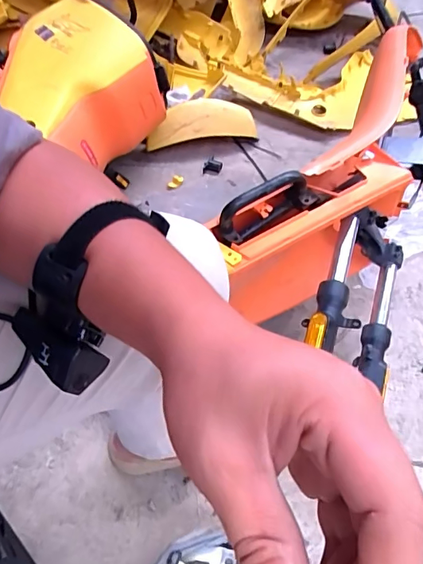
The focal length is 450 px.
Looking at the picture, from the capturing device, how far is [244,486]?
16.0 centimetres

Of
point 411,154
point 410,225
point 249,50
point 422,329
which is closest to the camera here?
point 411,154

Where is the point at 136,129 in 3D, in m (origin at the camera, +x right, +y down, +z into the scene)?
(-0.167, -0.341, 0.977)

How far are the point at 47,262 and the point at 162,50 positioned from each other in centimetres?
135.9

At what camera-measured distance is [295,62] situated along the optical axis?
1.692 m

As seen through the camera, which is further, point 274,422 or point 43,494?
point 43,494

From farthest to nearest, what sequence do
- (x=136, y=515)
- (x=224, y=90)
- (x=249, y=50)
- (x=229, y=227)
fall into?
(x=249, y=50)
(x=224, y=90)
(x=136, y=515)
(x=229, y=227)

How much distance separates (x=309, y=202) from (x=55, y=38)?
0.662 meters

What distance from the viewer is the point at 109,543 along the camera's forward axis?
0.684 meters

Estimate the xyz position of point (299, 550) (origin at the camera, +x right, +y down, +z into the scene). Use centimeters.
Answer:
(2.8, 8.5, 15.2)

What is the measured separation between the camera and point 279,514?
0.157 metres

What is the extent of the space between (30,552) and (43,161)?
0.624 metres

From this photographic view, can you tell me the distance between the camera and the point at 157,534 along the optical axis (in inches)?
27.42

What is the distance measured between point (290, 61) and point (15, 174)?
166.8 centimetres

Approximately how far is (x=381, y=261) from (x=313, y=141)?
63.9 cm

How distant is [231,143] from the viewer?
1212mm

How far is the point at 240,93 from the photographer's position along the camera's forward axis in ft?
4.353

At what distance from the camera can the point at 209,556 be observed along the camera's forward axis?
649 millimetres

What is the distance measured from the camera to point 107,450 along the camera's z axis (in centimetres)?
75.1

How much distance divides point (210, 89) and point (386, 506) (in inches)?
52.01

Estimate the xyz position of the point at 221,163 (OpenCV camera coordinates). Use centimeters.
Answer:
(2.6, -31.1, 115.8)

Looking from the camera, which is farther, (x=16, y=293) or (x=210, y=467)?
(x=16, y=293)

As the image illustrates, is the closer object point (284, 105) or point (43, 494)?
point (43, 494)
